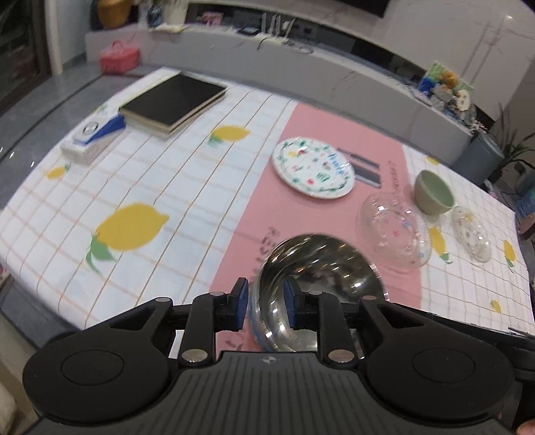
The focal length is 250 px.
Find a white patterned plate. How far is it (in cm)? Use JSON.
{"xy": [313, 172], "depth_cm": 40.2}
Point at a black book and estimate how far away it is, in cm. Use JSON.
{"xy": [174, 102], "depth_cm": 42.0}
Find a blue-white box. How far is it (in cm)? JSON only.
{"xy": [92, 139], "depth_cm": 31.9}
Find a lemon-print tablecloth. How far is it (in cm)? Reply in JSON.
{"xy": [134, 187], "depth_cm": 32.1}
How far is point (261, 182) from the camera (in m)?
0.373
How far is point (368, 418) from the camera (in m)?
0.036
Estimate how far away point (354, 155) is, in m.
0.466
